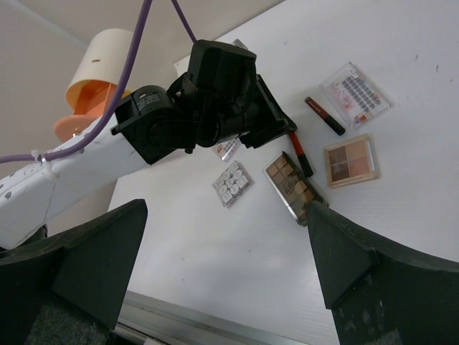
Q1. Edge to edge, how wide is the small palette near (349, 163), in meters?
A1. 0.066m.

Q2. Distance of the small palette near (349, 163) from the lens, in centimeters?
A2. 40.5cm.

